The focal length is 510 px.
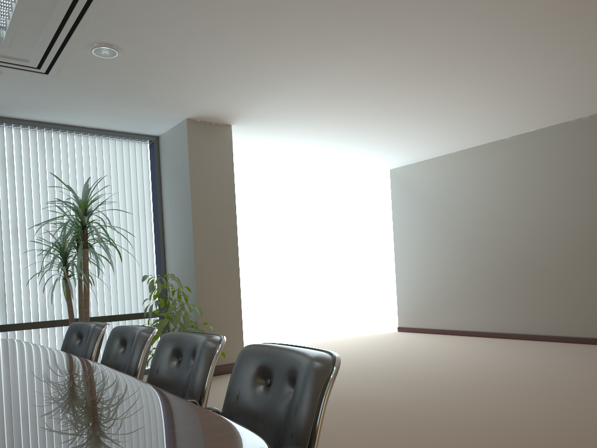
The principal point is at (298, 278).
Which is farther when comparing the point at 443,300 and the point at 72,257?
the point at 443,300

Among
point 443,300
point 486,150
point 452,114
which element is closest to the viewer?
point 452,114

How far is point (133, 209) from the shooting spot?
657 cm

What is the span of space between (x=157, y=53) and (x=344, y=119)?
274cm

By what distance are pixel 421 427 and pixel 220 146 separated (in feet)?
13.6

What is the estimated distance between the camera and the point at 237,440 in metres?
1.16

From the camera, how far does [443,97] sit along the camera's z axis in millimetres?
5778

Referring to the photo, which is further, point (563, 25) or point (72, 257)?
point (72, 257)

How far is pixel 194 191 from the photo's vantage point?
6.03 meters

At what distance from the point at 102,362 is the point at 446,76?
4173 mm

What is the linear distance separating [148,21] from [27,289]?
3460mm

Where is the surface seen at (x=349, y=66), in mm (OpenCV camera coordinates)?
(474, -1968, 4777)

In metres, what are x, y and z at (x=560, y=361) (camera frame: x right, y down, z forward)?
(2.96, 0.94, 5.80)

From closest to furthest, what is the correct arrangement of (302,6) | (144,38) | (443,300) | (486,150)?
(302,6) → (144,38) → (486,150) → (443,300)

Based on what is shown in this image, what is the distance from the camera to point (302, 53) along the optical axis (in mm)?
4437

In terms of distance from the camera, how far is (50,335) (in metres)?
5.94

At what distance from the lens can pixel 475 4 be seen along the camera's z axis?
149 inches

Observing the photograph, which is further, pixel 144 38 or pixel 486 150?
pixel 486 150

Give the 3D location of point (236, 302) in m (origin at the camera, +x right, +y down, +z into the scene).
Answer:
(-0.76, 0.29, 6.33)

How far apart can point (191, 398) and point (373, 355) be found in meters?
5.02

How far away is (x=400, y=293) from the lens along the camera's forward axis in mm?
9559

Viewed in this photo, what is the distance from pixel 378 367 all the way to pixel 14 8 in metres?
4.81

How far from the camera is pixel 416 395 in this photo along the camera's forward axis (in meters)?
4.59
